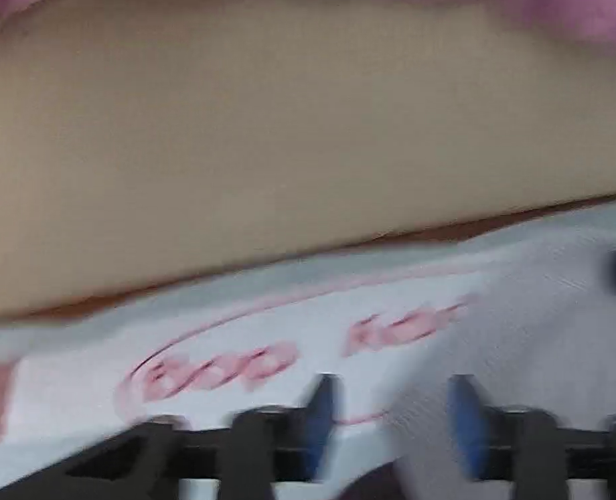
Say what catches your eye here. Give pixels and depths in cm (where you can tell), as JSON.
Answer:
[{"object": "mattress", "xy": [249, 138], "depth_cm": 29.0}, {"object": "grey knit garment", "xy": [570, 366]}]

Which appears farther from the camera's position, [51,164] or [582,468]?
[51,164]

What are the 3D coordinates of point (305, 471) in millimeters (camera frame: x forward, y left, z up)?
(93, 2, -44)

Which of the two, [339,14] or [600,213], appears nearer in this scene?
[339,14]

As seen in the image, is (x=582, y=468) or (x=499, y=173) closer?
(x=582, y=468)

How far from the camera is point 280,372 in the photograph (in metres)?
0.250

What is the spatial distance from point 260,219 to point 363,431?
160 millimetres

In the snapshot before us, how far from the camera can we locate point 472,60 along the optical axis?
0.280 m

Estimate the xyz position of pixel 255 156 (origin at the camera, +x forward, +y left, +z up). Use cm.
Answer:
(29.7, 3.2, 5.6)

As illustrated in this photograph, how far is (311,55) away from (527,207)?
201mm

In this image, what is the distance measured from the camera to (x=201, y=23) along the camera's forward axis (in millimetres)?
242

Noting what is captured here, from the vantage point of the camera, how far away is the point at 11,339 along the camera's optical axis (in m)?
0.280

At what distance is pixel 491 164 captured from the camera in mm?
330

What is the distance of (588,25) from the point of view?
9.59 inches

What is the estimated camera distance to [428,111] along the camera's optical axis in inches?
11.74

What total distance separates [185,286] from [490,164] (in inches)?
8.74

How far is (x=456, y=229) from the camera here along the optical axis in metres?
0.333

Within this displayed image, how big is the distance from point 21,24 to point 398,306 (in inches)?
10.60
